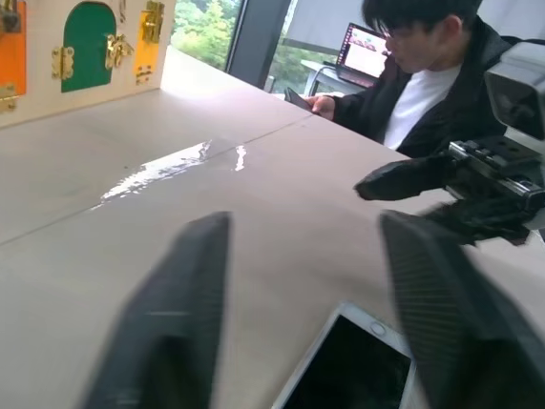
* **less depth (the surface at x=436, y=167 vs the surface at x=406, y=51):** the surface at x=436, y=167
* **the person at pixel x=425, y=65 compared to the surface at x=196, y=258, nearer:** the surface at x=196, y=258
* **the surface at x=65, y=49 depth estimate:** 31.3 centimeters
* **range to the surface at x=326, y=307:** 22.9 centimeters
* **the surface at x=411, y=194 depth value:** 28.2 centimeters
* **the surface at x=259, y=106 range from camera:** 57.0 centimeters
